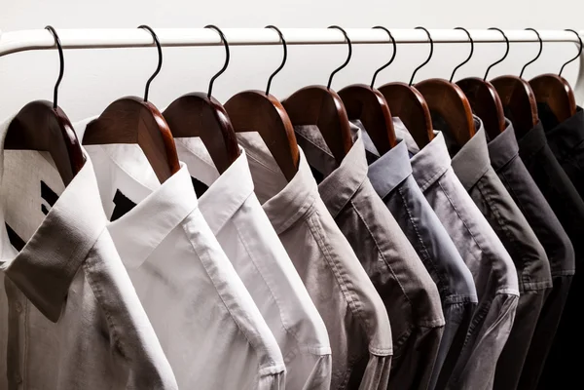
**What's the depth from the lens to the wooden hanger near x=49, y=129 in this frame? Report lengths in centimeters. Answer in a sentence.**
In this image, the depth of the wooden hanger near x=49, y=129 is roughly 122.5 centimeters.

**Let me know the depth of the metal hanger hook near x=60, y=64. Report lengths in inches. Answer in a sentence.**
The metal hanger hook near x=60, y=64 has a depth from the camera of 48.3 inches.

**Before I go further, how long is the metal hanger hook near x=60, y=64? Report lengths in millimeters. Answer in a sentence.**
Along its longest axis, the metal hanger hook near x=60, y=64 measures 97 millimeters.

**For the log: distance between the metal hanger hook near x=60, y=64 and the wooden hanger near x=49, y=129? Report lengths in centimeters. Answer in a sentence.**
The real-world distance between the metal hanger hook near x=60, y=64 and the wooden hanger near x=49, y=129 is approximately 7.8 centimeters.

